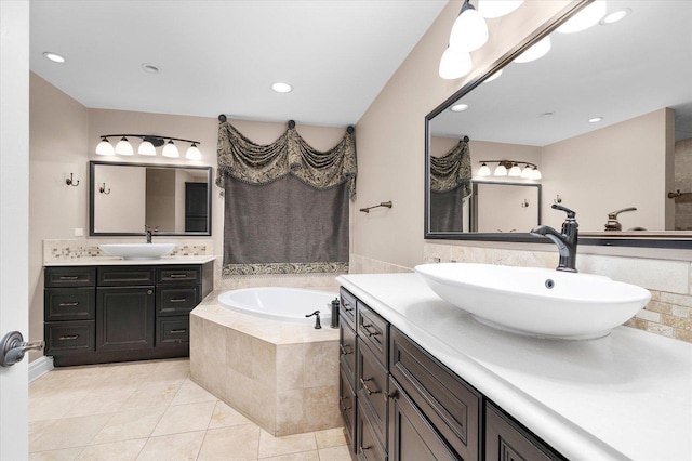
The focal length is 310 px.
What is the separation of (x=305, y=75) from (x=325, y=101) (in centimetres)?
51

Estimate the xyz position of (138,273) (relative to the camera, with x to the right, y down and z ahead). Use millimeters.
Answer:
(-1902, 392, 2887)

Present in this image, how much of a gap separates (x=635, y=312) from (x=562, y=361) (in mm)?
166

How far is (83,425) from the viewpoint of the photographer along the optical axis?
6.47ft

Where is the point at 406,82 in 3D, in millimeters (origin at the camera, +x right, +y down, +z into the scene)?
(443, -1091, 2322)

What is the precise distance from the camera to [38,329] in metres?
2.70

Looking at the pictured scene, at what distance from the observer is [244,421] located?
2031 millimetres

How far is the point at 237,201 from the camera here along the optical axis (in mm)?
3559

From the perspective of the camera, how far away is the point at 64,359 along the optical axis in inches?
110

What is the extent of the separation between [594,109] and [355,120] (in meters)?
2.83

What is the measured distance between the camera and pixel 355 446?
58.9 inches

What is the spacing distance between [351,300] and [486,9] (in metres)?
1.34

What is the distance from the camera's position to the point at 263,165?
11.8 feet

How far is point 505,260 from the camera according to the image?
4.53ft

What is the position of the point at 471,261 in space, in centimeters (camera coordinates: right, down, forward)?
(64, 16, 159)

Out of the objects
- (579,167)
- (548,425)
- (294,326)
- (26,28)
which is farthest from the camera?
(294,326)

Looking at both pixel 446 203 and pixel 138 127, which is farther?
pixel 138 127

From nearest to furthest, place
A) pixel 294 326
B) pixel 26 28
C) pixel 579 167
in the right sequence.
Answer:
pixel 26 28 < pixel 579 167 < pixel 294 326

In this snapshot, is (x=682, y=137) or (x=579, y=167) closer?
(x=682, y=137)

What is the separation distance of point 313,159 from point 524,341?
3246mm

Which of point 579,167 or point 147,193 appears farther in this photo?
point 147,193

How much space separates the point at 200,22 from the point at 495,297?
2.28 m

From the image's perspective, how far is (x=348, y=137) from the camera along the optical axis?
371 centimetres
